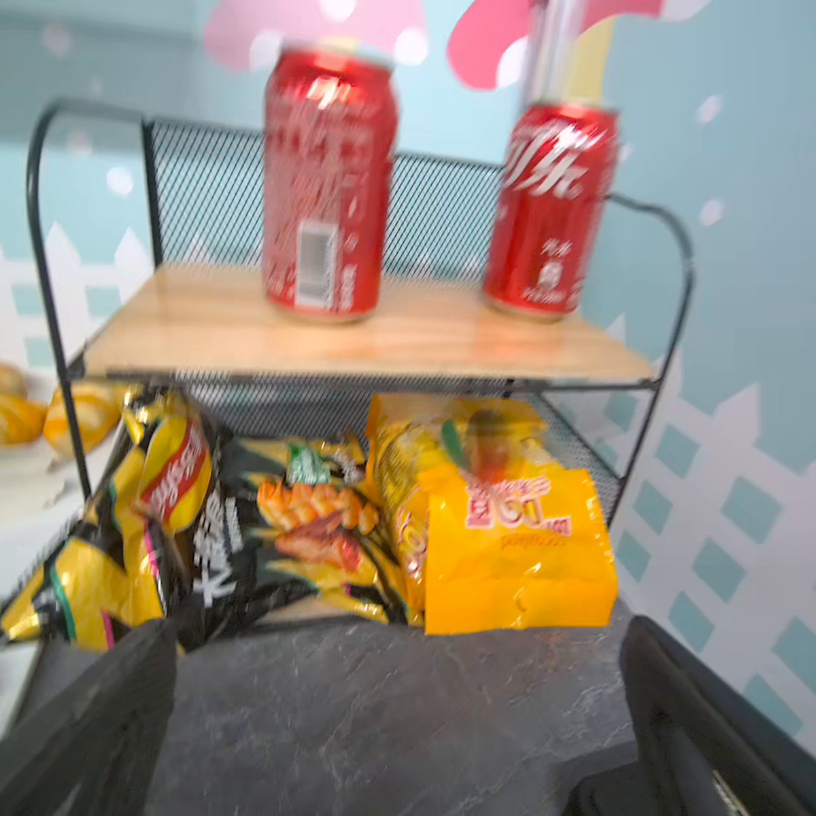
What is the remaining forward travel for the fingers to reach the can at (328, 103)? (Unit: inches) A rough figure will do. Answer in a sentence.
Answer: In the gripper's forward direction, the gap from the tips to the can at (328, 103) measures 6 inches.
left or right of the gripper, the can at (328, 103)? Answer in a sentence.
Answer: The side of the gripper that the can at (328, 103) is on is the left.
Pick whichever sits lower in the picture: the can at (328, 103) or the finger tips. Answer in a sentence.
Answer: In the picture, the finger tips appear lower than the can at (328, 103).
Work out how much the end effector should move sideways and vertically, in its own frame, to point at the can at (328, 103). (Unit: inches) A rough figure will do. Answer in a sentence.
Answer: The alignment correction needed for the can at (328, 103) in the tool frame is 1 inch left and 4 inches up.
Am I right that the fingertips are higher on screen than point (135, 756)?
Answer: Yes.
